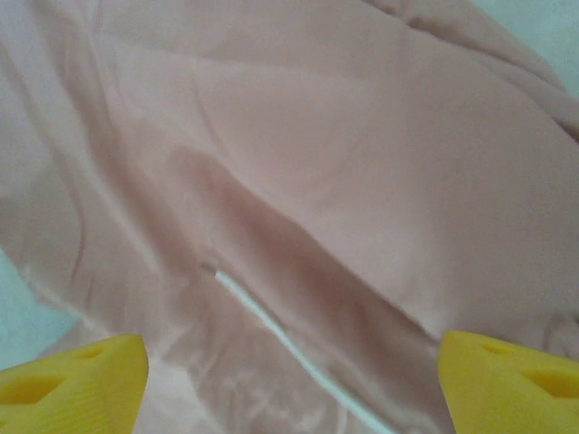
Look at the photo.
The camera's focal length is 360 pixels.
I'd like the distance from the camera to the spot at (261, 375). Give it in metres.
Approximately 0.23 metres.
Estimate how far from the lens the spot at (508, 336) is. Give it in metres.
0.15 metres, roughly.
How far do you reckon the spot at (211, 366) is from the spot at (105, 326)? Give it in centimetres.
Around 10 centimetres, point to point.
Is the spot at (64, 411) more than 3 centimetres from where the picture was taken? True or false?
true
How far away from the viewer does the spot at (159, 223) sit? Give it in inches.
The camera is 10 inches from the spot at (159, 223).
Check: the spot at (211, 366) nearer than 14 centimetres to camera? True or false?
false
